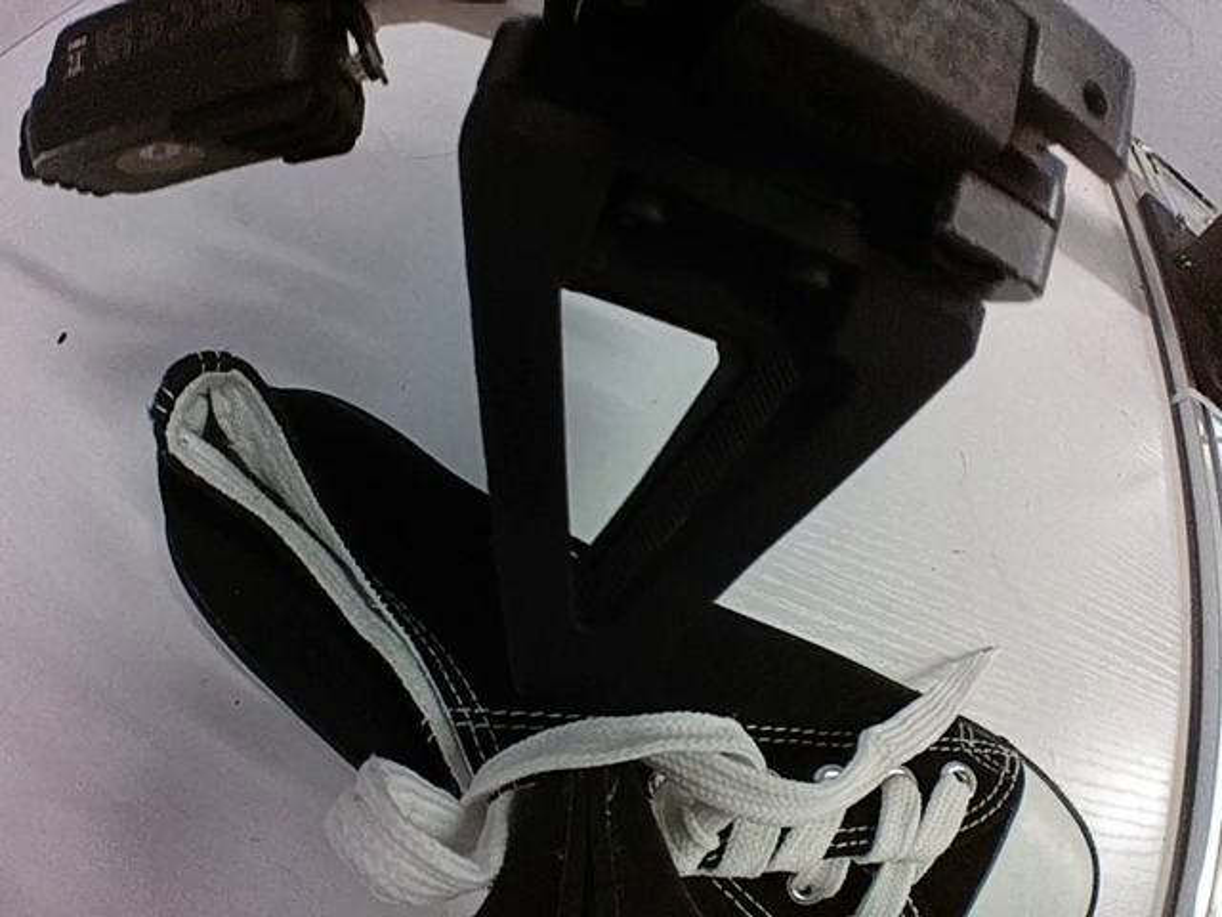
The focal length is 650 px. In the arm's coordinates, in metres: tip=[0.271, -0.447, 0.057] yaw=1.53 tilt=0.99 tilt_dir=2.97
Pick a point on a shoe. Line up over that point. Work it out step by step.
Shoe: pixel (541, 810)
Where the gripper would land: (554, 780)
Gap right in the image ≈ -0.011 m
Gap up in the image ≈ -0.005 m
Image right, in the arm's axes = (cos(yaw), sin(yaw)) = (cos(1.53), sin(1.53)) = (0.041, 0.999)
Image up, in the arm's axes = (-sin(yaw), cos(yaw)) = (-0.999, 0.041)
Move = gap right × image right + gap up × image up = -0.011 × (0.041, 0.999) + (-0.005) × (-0.999, 0.041) = (0.005, -0.011) m
Target = tip + move = (0.271, -0.447) + (0.005, -0.011) = (0.276, -0.458) m
Length of the move = √(0.005² + (-0.011)²) = 0.012 m
Already lined up (within 0.02 m)? 0.012 < 0.02, so yes
